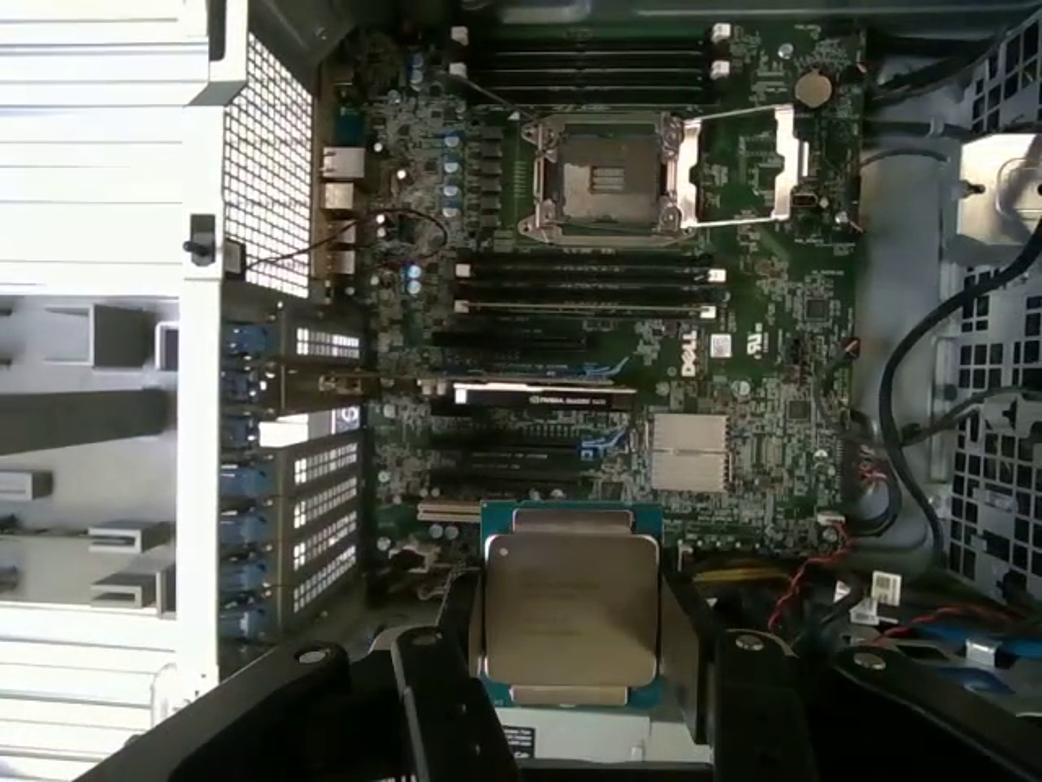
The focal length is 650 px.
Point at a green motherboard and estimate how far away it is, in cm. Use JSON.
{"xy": [749, 349], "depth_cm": 37.5}
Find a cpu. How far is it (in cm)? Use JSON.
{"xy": [570, 608], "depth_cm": 15.9}
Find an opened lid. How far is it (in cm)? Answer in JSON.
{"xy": [744, 160], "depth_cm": 37.1}
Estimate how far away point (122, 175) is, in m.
0.42
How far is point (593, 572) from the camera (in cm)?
15.9
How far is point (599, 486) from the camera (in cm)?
38.4
